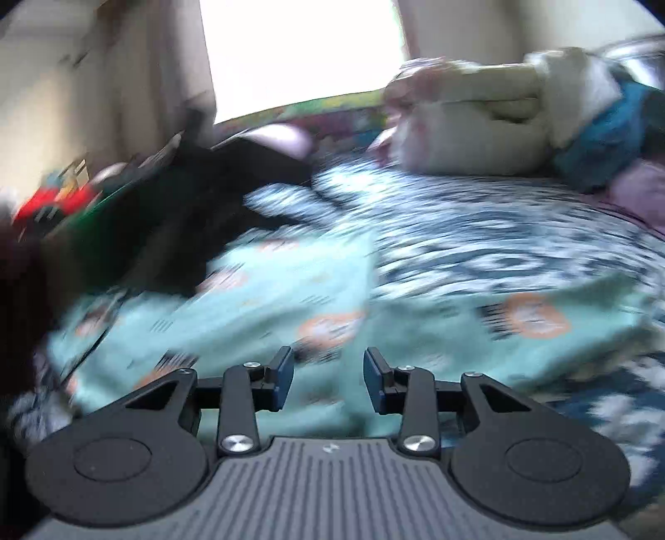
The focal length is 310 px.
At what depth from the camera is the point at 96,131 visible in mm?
1629

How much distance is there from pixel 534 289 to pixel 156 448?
0.996ft

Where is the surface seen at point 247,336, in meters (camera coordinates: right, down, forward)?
(-0.068, 0.047, 0.250)

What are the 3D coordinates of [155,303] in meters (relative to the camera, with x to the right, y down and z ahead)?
(-0.210, 0.027, 0.334)

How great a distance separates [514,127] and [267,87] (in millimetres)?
1551

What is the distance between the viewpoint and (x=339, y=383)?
19.1 centimetres

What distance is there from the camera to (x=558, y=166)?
0.658m

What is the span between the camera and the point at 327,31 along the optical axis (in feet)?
4.769

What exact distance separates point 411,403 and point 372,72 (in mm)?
1964

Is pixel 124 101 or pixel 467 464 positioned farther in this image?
pixel 124 101

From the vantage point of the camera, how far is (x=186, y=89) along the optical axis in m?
1.589

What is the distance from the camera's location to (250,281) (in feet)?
1.158

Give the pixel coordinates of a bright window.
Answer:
(303, 50)

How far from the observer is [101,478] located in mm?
37

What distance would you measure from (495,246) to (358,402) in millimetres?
284

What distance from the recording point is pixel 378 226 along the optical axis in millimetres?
480

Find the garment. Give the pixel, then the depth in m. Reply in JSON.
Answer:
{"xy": [291, 299], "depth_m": 0.296}

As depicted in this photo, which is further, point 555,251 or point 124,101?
point 124,101

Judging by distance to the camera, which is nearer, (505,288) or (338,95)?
(505,288)
